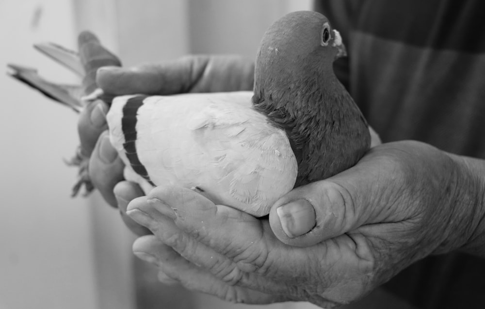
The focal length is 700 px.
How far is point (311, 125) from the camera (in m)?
0.531
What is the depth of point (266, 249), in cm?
51.5
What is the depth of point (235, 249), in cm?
51.0
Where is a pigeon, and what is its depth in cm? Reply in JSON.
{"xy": [234, 121], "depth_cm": 50.8}
